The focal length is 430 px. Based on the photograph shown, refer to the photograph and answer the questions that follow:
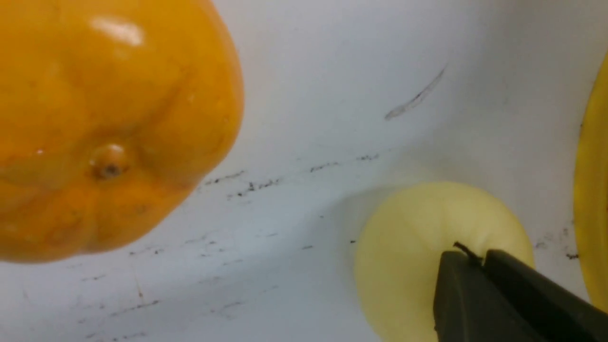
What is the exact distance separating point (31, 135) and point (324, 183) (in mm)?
91

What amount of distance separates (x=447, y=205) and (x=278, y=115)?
0.061 meters

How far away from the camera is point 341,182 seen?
14.7 cm

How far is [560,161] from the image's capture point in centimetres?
14.9

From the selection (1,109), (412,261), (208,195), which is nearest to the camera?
(1,109)

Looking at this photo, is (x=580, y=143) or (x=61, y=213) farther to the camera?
(x=580, y=143)

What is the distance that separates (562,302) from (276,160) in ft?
0.296

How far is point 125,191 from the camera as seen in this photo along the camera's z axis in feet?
0.289

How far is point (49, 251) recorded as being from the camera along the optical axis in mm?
87

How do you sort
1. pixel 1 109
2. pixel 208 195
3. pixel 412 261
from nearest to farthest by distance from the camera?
pixel 1 109 → pixel 412 261 → pixel 208 195

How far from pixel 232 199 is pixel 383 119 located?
0.058 meters

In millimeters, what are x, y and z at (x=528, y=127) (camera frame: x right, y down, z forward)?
(76, -17, 147)

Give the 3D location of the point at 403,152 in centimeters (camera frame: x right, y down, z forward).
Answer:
(3.3, -0.8, 14.6)

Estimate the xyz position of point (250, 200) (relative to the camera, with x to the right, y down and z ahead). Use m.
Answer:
(-0.019, 0.008, 0.146)

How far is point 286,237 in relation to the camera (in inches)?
5.82

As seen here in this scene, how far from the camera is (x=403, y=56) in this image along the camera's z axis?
0.470 feet

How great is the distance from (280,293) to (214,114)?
0.079m

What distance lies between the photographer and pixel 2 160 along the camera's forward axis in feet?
0.236

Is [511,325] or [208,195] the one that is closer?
[511,325]

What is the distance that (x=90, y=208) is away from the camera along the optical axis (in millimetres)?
86

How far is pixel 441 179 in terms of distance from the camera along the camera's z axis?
14.8 centimetres

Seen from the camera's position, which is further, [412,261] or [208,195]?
[208,195]
